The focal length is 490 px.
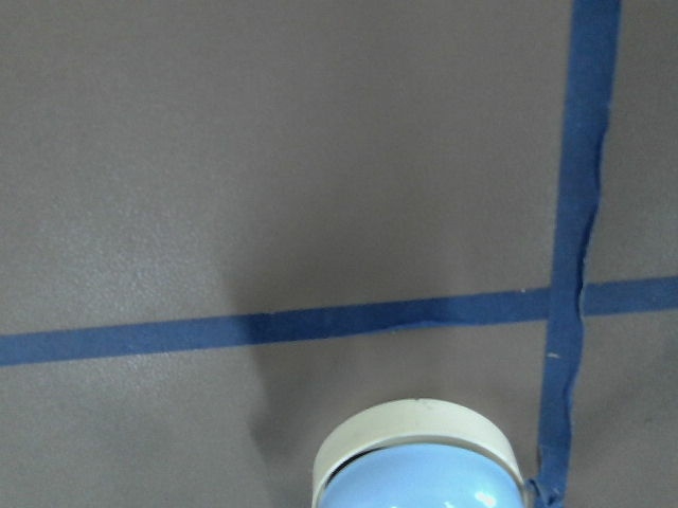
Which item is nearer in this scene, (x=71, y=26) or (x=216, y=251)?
(x=71, y=26)

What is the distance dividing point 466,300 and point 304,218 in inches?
1.98

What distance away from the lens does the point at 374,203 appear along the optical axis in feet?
0.413

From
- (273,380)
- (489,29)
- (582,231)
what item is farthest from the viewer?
(273,380)

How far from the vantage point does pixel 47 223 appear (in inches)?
5.10

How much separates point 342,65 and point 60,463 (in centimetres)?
15.7

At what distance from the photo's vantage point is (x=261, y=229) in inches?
5.10

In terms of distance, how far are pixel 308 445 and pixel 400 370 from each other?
0.135 feet

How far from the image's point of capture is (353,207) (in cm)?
12.7

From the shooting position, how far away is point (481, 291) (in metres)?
0.136

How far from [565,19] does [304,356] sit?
10.7cm

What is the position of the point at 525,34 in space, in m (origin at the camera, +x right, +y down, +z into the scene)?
(0.041, -0.049, 0.108)

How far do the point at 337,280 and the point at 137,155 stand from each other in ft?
0.198

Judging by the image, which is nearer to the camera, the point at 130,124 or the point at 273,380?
the point at 130,124

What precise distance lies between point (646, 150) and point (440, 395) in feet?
0.282

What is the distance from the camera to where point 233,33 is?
0.109 metres

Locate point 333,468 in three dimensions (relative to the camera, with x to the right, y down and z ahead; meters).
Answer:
(-0.002, 0.055, 0.128)

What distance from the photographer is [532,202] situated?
12.5cm

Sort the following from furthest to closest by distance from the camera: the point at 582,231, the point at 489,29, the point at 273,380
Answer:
the point at 273,380, the point at 582,231, the point at 489,29

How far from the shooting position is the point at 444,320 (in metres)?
0.139

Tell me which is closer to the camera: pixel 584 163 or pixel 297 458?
pixel 584 163

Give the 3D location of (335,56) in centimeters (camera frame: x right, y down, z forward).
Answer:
(-0.1, -4.5, 11.1)

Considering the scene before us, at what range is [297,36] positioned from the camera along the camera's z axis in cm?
10.9
